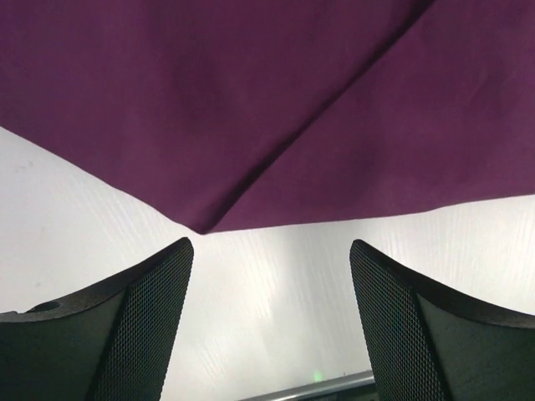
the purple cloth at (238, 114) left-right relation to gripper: left
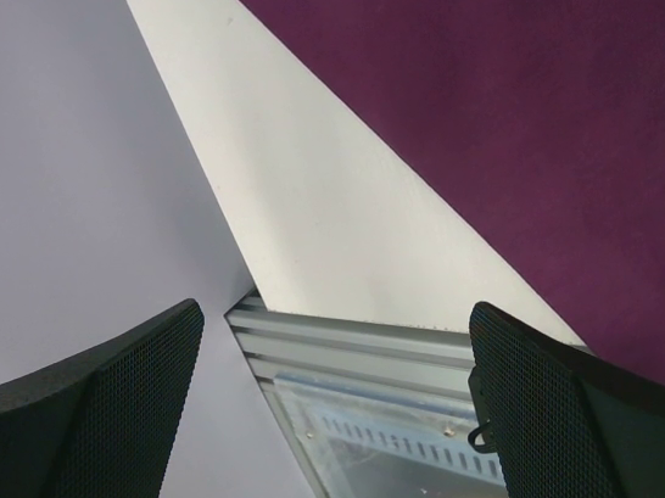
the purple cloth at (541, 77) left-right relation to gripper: right
